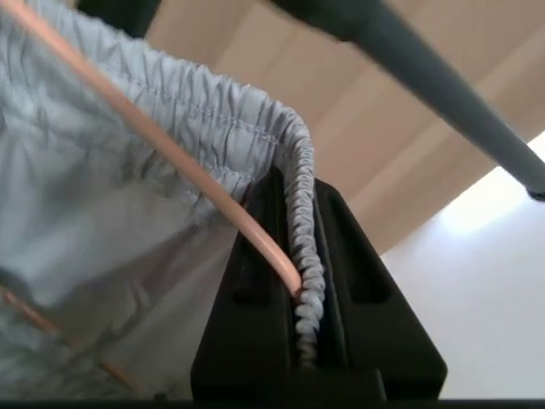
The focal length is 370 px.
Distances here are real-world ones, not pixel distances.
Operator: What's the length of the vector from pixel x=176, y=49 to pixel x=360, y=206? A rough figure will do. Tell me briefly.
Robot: About 503 millimeters.
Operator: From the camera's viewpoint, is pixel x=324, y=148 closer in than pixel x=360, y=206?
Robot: yes
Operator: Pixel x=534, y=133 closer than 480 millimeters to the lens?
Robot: no
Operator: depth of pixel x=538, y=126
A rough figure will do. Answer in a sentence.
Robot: Pixel x=538, y=126 sits about 664 millimeters away.
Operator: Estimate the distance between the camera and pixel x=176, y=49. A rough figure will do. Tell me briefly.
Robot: Approximately 417 millimeters.
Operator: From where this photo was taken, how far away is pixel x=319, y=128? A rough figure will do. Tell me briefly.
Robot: Approximately 607 millimeters.
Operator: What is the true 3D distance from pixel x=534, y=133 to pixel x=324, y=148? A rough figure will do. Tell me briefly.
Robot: approx 393 millimeters
